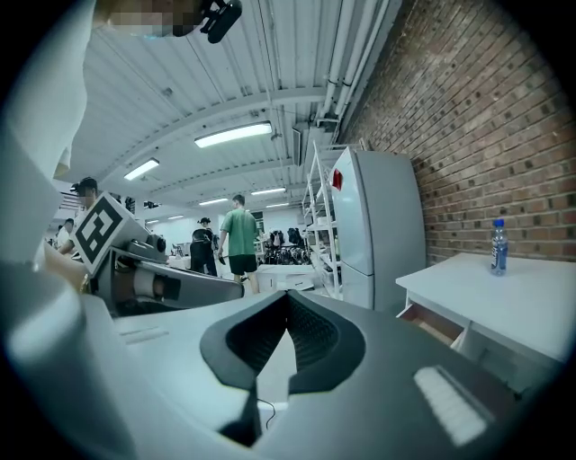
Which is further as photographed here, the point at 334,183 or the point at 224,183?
the point at 224,183

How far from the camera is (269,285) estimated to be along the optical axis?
208.1 centimetres

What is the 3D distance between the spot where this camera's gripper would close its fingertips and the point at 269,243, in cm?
383.1

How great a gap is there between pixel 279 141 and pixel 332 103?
1.312 m

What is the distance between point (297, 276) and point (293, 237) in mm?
1778

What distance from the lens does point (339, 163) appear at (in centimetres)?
94.7

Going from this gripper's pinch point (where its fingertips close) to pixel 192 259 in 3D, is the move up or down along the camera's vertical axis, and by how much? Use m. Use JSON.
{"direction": "down", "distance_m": 0.425}

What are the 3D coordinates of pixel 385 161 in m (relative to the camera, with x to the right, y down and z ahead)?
(0.673, -0.451, 0.777)

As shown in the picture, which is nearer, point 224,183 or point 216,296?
point 216,296

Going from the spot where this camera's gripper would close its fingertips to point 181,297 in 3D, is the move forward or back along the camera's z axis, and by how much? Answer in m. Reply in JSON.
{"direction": "back", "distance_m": 0.019}

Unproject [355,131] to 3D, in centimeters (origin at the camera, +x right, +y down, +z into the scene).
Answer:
(92.2, -131.5, 156.1)

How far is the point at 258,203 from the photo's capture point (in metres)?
3.896

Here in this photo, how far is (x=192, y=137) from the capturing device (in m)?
1.869

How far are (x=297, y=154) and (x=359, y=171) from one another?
2.148 metres

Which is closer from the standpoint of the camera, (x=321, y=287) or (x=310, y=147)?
(x=321, y=287)

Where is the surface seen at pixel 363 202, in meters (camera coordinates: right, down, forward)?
(0.454, -0.145, 0.766)

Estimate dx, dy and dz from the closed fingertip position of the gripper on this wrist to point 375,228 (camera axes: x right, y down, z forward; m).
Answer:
(0.544, -0.038, 0.652)

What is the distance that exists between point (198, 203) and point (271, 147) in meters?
2.732

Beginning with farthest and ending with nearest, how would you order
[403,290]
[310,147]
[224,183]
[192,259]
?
[224,183]
[310,147]
[192,259]
[403,290]

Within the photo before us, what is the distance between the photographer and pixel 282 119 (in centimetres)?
191.9

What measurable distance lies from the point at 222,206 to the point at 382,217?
4028mm

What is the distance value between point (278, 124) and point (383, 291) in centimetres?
263.4

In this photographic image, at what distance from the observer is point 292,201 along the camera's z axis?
3.870 metres

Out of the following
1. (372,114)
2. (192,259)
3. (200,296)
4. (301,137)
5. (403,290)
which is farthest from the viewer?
(301,137)

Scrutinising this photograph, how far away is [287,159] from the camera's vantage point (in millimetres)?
3161

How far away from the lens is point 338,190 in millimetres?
1051

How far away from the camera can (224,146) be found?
2.352 metres
